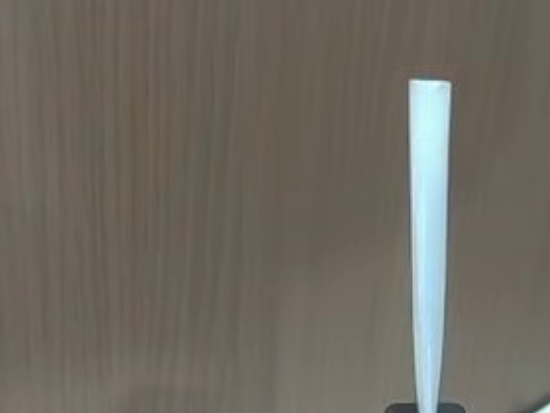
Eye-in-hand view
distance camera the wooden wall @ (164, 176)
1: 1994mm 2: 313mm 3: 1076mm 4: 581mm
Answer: 2
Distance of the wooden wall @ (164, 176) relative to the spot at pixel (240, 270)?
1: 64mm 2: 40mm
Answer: 1
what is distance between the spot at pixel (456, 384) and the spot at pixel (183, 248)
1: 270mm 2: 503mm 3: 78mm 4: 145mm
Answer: 1
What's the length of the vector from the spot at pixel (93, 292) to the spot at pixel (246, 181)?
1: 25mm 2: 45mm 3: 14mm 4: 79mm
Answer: 4
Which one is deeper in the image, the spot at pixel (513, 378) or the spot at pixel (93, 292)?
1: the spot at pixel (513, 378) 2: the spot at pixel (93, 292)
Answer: 1
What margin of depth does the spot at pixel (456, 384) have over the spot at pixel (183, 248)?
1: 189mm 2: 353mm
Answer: 1
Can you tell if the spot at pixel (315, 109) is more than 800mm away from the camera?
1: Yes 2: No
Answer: 2
